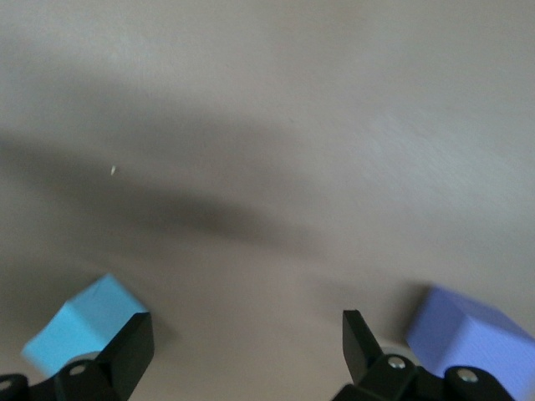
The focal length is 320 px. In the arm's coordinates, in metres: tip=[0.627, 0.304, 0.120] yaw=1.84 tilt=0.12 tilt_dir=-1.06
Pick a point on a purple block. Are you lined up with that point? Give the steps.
Purple block: at (468, 335)
Spot straight below the gripper: (271, 249)
Error right in the picture ≈ 0.144 m
Error up in the picture ≈ -0.044 m
Picture right, in the arm's axes = (cos(yaw), sin(yaw)) = (cos(1.84), sin(1.84)) = (-0.266, 0.964)
Picture up, in the arm's axes = (-sin(yaw), cos(yaw)) = (-0.964, -0.266)
Move = error right · picture right + error up · picture up = 0.144 · (-0.266, 0.964) + (-0.044) · (-0.964, -0.266) = (0.004, 0.151) m
New position = tip + move = (0.627, 0.304) + (0.004, 0.151) = (0.631, 0.455) m
Length of the move = √(0.004² + 0.151²) = 0.151 m
Lined up (within 0.02 m)? 0.151 ≥ 0.02, so no
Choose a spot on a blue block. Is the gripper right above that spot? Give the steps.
Blue block: at (84, 327)
Spot straight below the gripper: (271, 249)
Error right in the picture ≈ -0.139 m
Error up in the picture ≈ -0.047 m
Picture right, in the arm's axes = (cos(yaw), sin(yaw)) = (cos(1.84), sin(1.84)) = (-0.266, 0.964)
Picture up, in the arm's axes = (-sin(yaw), cos(yaw)) = (-0.964, -0.266)
Move = error right · picture right + error up · picture up = -0.139 · (-0.266, 0.964) + (-0.047) · (-0.964, -0.266) = (0.082, -0.121) m
New position = tip + move = (0.627, 0.304) + (0.082, -0.121) = (0.709, 0.183) m
Length of the move = √(0.082² + (-0.121)²) = 0.146 m
Lined up (within 0.02 m)? 0.146 ≥ 0.02, so no
